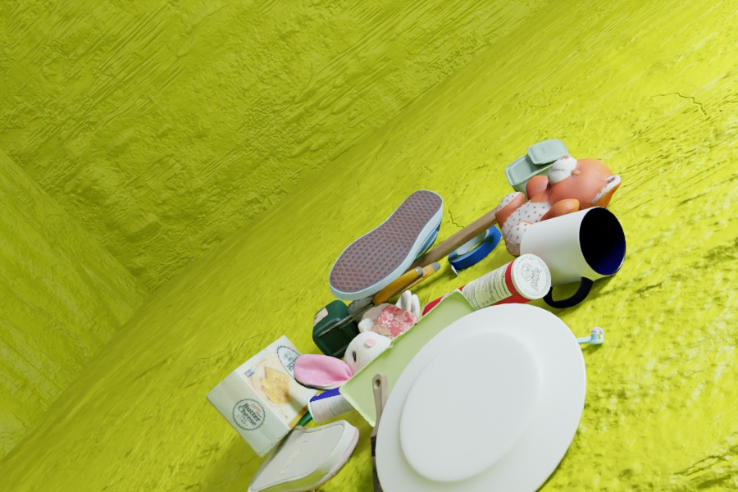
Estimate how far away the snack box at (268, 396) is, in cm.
102.8
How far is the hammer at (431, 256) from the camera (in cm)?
118.7
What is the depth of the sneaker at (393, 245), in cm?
110.9
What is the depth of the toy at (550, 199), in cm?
100.0
